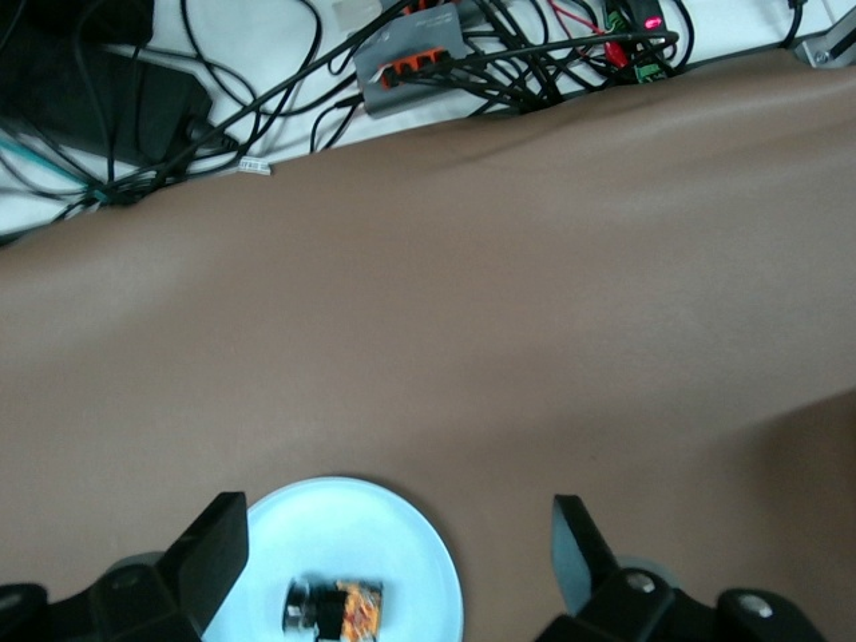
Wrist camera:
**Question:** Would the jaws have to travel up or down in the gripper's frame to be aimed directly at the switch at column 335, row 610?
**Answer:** Down

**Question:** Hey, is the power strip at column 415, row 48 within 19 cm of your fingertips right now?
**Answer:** No

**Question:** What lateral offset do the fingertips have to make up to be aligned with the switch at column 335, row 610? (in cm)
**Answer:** 5.7 cm left

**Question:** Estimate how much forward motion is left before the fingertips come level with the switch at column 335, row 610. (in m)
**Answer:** 0.180 m

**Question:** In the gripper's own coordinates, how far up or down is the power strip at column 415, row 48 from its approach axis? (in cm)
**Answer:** 27.3 cm up

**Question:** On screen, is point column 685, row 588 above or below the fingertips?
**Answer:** Below

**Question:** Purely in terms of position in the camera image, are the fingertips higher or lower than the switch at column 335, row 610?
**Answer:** Higher

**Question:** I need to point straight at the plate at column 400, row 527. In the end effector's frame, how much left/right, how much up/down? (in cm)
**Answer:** 1.3 cm left, 10.5 cm down

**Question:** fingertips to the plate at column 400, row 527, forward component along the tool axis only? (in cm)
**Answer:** 21.0 cm

